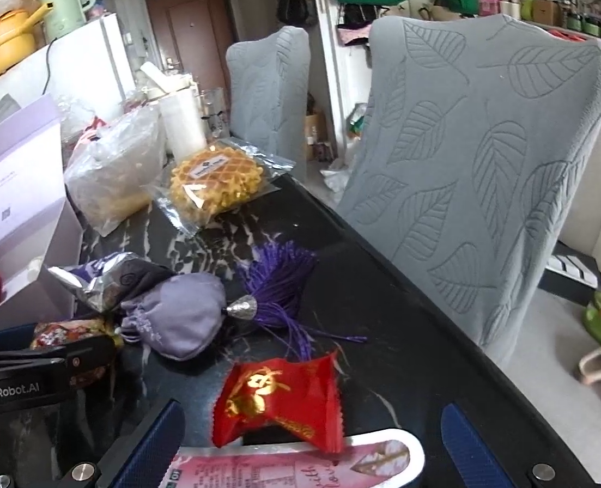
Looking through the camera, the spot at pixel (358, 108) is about 77.8 inches away.
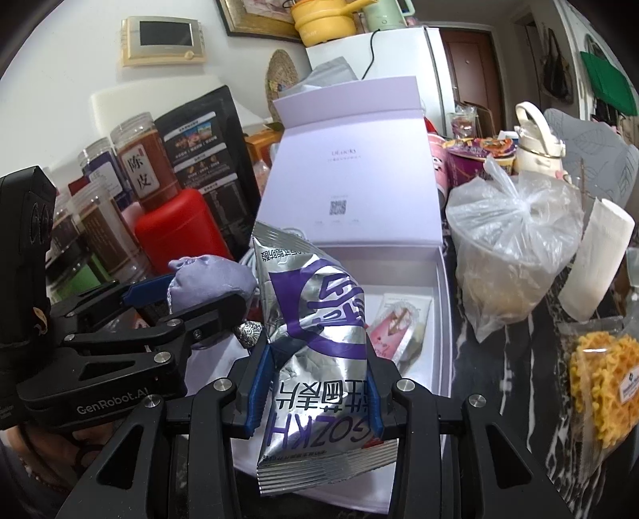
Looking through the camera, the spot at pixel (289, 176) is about 12.5 inches away.
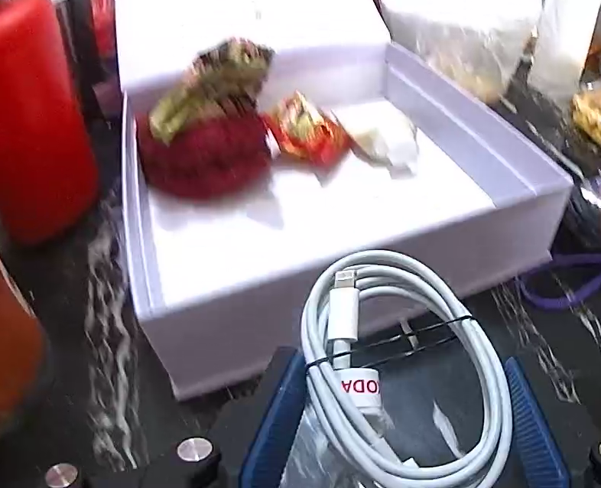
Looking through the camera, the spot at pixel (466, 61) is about 13.8 inches away.
